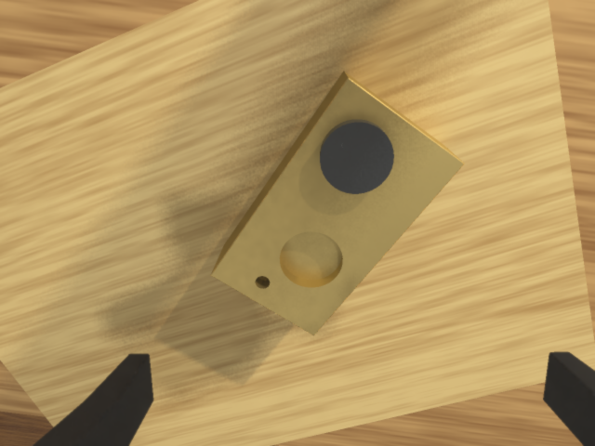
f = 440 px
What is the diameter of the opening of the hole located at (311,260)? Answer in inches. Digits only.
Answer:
1.4
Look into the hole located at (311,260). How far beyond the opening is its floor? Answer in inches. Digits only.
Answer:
0.3
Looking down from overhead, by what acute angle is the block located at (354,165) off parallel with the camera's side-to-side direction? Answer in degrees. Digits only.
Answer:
56
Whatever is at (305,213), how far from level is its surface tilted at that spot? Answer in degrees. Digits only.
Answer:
0
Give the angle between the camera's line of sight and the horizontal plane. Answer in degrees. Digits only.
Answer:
66
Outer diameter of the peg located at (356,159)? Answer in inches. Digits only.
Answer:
1.4
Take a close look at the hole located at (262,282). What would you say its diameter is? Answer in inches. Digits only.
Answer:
0.3
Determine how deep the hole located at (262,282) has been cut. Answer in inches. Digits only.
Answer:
0.4
